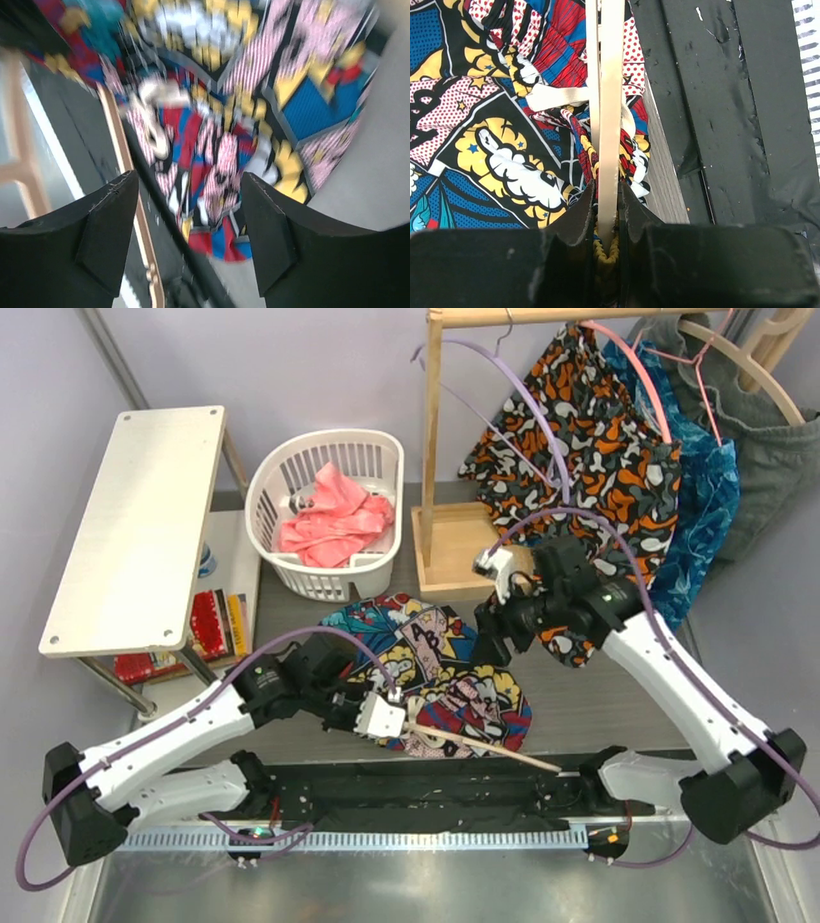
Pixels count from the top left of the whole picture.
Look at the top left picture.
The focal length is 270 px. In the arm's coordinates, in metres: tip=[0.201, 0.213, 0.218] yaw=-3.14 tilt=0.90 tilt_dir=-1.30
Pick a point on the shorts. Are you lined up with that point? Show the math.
Shorts: at (247, 104)
Spot straight below the gripper: (237, 158)
Error right in the picture ~ 0.009 m
Error up in the picture ~ 0.063 m
Picture right, in the arm's axes = (cos(yaw), sin(yaw)) = (cos(-3.14), sin(-3.14)) = (-1.000, -0.002)
Picture up, in the arm's axes = (-sin(yaw), cos(yaw)) = (0.002, -1.000)
Move = error right * picture right + error up * picture up = 0.009 * (-1.000, -0.002) + 0.063 * (0.002, -1.000) = (-0.009, -0.063) m
Target = tip + move = (0.201, 0.213) + (-0.009, -0.063) = (0.192, 0.150) m
Distance to move = sqrt((-0.009)**2 + (-0.063)**2) = 0.064 m
Lined up (within 0.02 m)? 0.064 >= 0.02, so no
